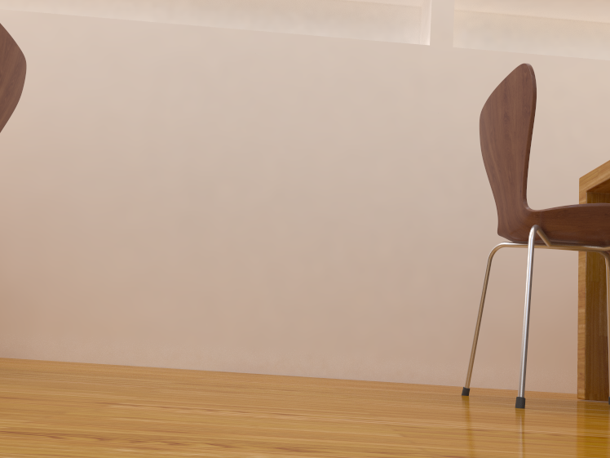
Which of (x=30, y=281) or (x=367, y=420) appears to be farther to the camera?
(x=30, y=281)

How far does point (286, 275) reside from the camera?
2.47 metres

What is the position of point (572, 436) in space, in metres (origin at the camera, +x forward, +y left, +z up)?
(0.80, -0.30, -0.23)

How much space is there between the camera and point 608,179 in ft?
5.95

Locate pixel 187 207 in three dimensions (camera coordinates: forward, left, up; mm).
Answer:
(2500, 402, 73)

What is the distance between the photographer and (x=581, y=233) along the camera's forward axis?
1.48m

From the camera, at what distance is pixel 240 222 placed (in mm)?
2498

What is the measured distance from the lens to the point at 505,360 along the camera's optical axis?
8.01 feet

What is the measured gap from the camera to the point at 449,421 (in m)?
0.90

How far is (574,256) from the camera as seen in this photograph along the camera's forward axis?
251cm

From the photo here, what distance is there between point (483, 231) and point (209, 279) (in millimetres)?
964

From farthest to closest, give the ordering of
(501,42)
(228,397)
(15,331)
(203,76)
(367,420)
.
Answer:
(501,42)
(203,76)
(15,331)
(228,397)
(367,420)

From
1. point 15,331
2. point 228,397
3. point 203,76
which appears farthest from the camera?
point 203,76

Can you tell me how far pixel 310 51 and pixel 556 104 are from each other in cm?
91

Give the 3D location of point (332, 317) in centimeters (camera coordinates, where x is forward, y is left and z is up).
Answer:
(245, -9, -30)

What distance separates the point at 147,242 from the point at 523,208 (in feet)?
4.58

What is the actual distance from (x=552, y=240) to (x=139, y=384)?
0.92m

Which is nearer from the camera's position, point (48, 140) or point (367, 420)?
point (367, 420)

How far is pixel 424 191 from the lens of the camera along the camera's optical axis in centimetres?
253

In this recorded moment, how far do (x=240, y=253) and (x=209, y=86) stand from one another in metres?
0.61

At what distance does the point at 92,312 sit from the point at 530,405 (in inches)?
60.2

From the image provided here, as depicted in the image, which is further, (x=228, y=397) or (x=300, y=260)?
(x=300, y=260)

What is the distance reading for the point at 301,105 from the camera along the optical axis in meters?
2.57
